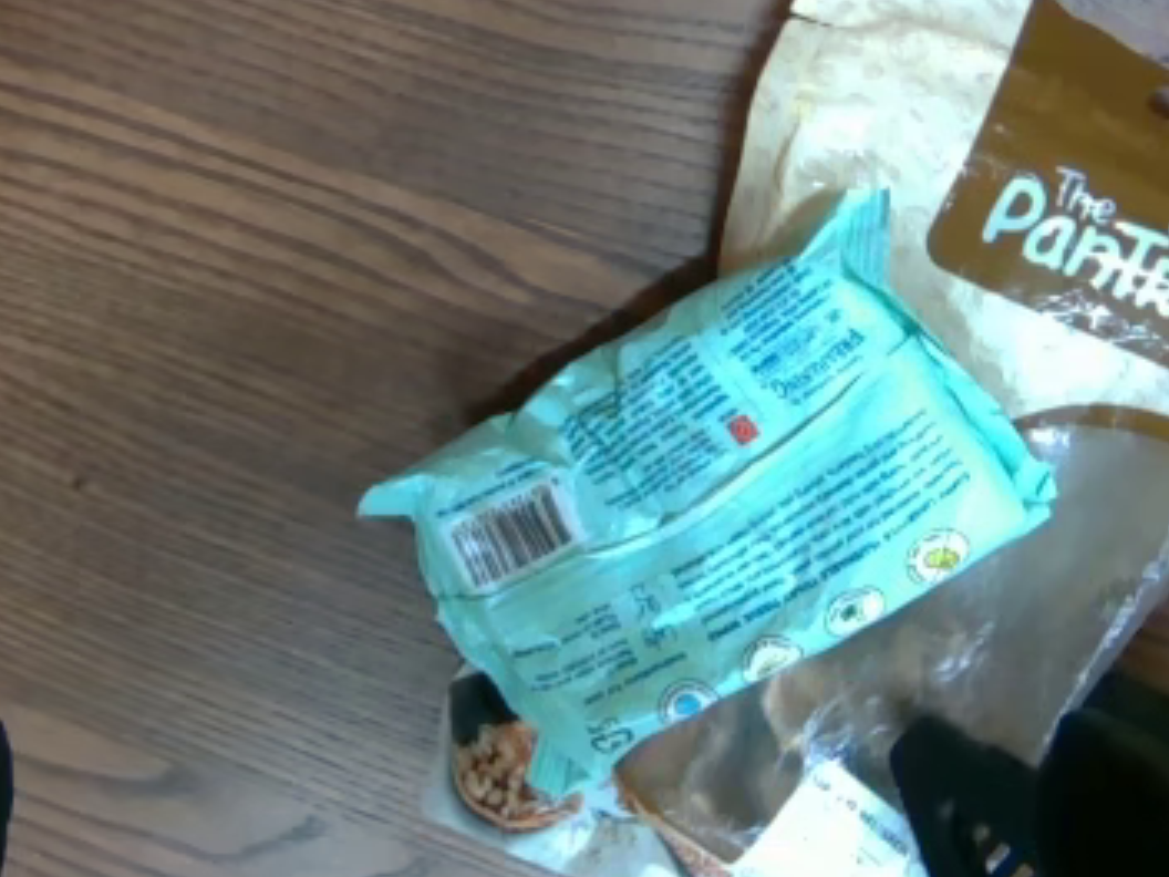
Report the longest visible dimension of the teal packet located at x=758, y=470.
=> 11.4 cm
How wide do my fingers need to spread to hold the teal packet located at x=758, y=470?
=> 7.3 cm
